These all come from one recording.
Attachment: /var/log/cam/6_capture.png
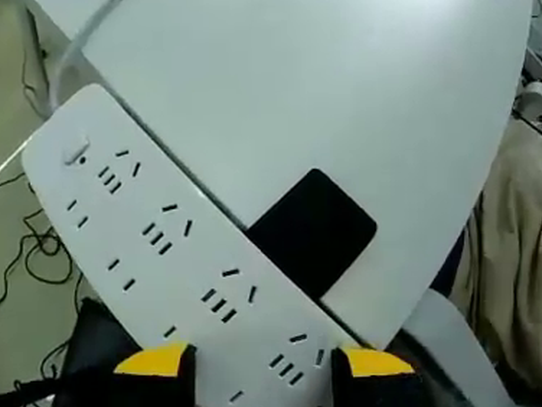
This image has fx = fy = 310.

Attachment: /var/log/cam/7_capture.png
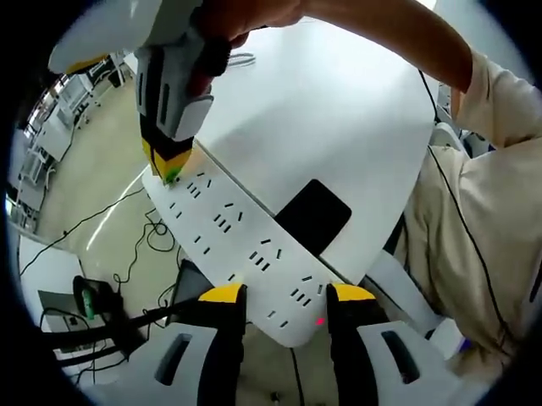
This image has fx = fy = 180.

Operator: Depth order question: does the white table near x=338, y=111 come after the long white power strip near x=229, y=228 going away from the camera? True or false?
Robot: true
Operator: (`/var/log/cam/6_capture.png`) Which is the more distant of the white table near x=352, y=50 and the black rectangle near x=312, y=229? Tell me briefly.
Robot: The white table is deeper.
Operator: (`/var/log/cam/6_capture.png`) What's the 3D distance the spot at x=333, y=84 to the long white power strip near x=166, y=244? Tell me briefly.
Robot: My estimate is 15.0 centimeters.
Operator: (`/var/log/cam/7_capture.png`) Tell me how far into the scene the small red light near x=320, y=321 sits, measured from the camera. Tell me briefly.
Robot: 11.6 centimeters, roughly.
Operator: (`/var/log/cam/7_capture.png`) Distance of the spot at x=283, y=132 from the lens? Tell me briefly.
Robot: 18.6 centimeters or so.
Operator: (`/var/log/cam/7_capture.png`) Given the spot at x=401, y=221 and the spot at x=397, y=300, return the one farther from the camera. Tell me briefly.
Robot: I think the spot at x=401, y=221.
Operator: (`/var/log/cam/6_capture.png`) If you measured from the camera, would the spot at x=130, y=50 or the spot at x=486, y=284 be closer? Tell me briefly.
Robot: I'd say the spot at x=130, y=50.
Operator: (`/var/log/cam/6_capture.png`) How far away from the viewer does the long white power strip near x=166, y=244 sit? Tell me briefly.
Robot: About 13.4 centimeters.
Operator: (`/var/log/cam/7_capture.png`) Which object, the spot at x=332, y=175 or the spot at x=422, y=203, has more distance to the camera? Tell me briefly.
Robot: The spot at x=422, y=203, by depth.
